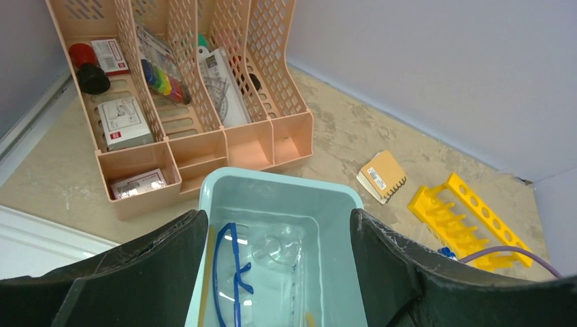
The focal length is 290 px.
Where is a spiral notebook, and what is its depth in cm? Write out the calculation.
Position in the image: (381, 176)
Opposite edges: (369, 162), (397, 189)
Apparent size = √((397 - 369)² + (189 - 162)²) = 39 px
True size ≈ 8.2 cm
Depth = focal length × true size / apparent size = 290 × 8.2 / 39 = 61.0 cm
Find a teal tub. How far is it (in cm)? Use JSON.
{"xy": [259, 200], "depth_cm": 41.1}
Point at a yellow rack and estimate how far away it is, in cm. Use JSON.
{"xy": [431, 210], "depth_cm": 61.6}
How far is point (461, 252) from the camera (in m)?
0.60
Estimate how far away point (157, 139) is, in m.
0.44
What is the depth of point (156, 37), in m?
0.50
